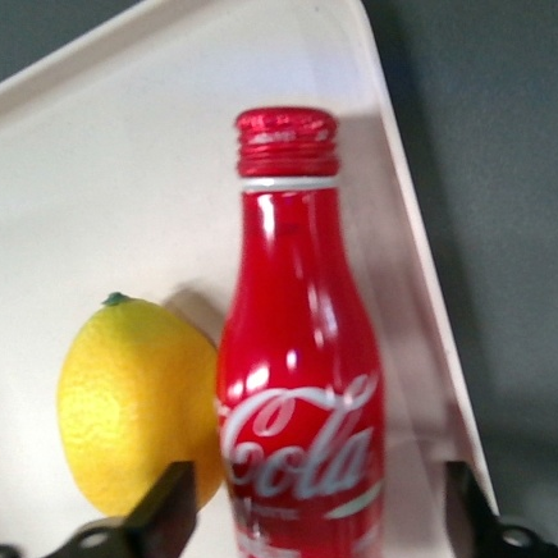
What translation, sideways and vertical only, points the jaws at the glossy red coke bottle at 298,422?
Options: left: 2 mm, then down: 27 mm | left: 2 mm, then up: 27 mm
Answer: left: 2 mm, then up: 27 mm
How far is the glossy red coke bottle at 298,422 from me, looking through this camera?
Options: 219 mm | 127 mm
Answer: 127 mm
